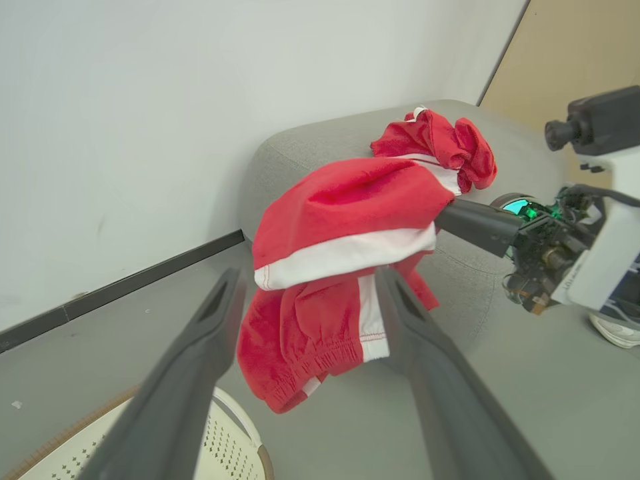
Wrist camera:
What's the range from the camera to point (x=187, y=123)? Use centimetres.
53.4
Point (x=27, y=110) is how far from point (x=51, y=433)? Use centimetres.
44.7
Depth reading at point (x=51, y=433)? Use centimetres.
45.4
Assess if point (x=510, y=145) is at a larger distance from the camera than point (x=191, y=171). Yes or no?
Yes
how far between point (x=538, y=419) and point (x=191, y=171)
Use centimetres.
85.5
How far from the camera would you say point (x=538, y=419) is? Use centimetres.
67.0
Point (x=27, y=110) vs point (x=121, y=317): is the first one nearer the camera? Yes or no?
Yes
